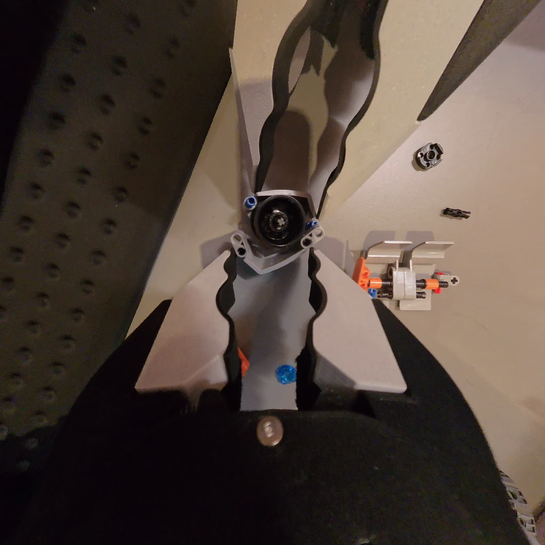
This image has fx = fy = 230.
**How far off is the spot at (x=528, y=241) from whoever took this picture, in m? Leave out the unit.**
0.169

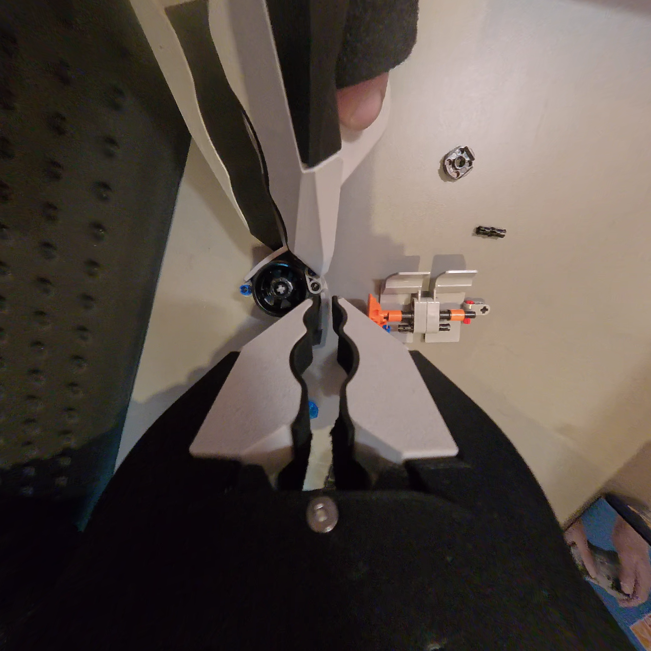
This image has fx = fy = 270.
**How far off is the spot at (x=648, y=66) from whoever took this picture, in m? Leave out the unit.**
0.141

